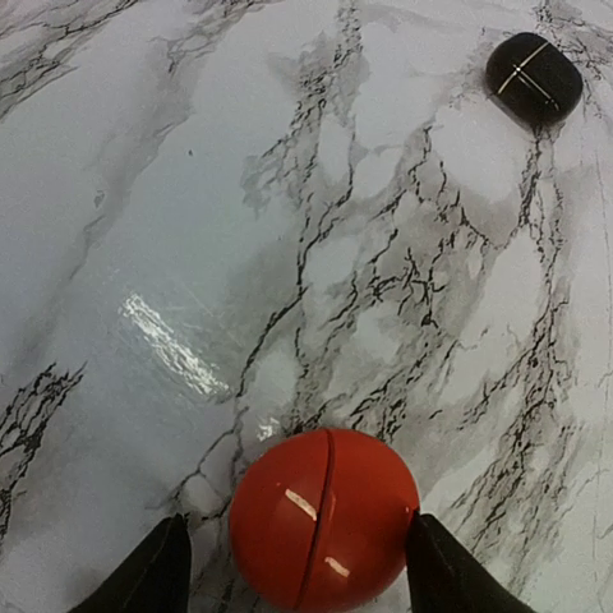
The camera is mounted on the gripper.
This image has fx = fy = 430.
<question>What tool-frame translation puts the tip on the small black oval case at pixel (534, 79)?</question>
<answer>That's 10.3 centimeters to the right, 11.8 centimeters up and 11.4 centimeters forward.</answer>
